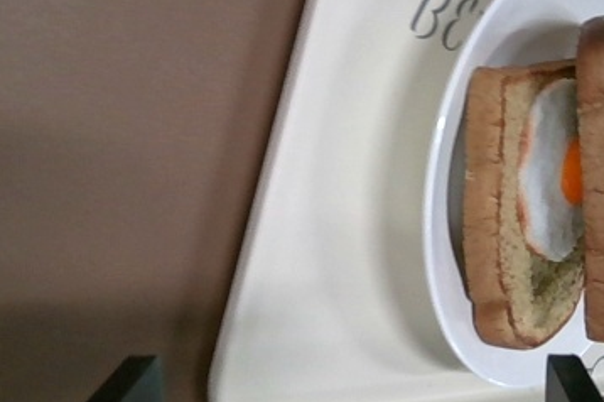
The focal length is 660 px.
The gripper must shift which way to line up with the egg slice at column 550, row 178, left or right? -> That's right.
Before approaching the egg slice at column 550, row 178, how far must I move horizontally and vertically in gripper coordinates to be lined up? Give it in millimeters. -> The gripper should go 83 mm right and 22 mm up.
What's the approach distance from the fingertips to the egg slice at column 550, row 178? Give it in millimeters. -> Estimated 151 mm.
